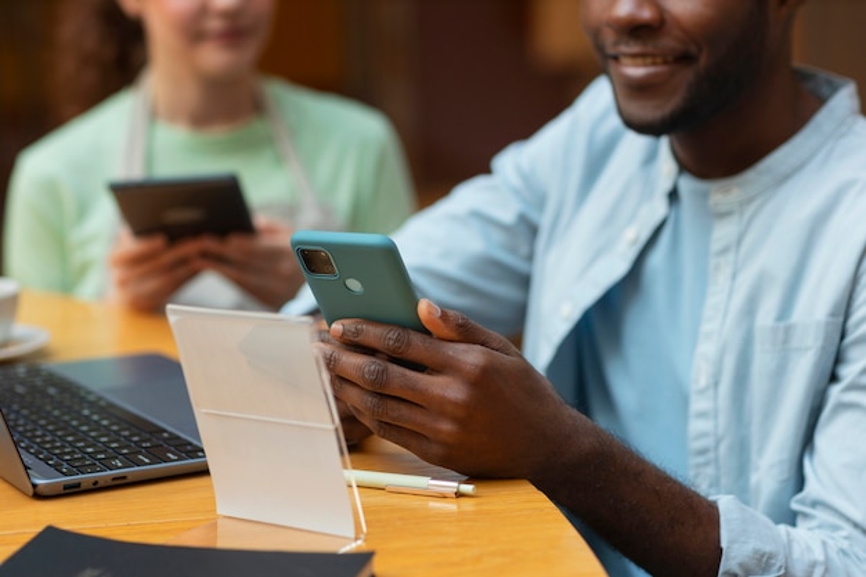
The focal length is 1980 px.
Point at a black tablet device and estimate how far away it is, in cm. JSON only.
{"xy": [183, 205], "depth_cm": 210.3}
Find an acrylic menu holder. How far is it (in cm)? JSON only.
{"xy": [267, 432], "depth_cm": 131.0}
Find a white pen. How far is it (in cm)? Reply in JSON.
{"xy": [408, 483], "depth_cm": 141.1}
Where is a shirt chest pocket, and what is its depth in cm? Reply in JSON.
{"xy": [789, 390], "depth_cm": 162.7}
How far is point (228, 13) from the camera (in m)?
2.496
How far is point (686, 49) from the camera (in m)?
1.729
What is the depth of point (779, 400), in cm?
164.0
